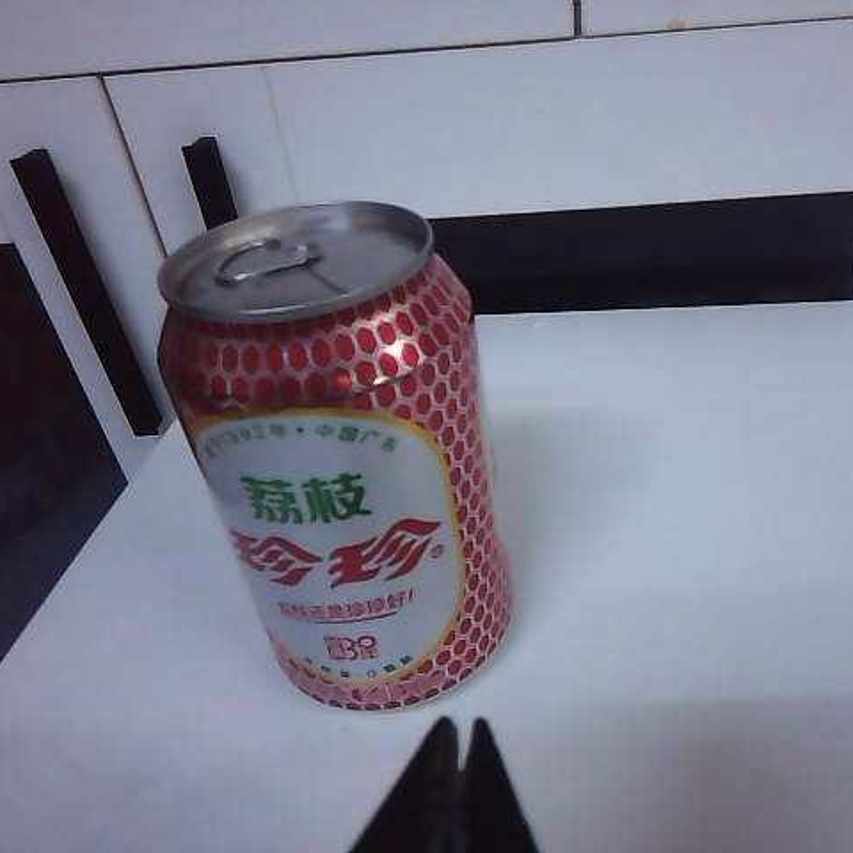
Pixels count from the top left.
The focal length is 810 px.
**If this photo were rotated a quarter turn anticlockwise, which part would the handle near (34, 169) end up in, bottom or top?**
bottom

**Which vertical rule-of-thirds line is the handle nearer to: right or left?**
left

